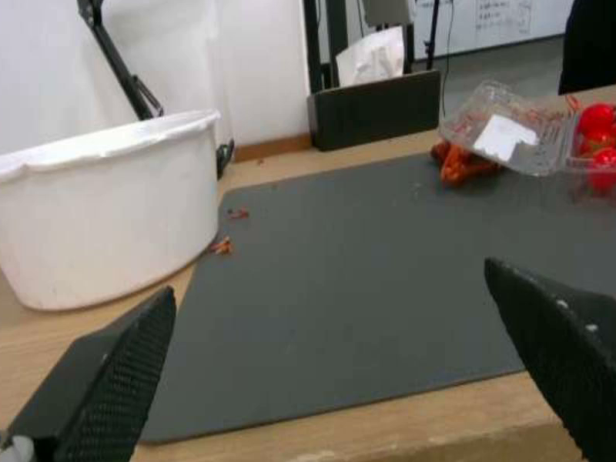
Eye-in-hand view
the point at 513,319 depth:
4.2 in
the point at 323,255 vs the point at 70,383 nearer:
the point at 70,383
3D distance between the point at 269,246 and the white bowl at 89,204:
5.5 in
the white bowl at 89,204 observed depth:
10.1 in
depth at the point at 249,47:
26.2 in
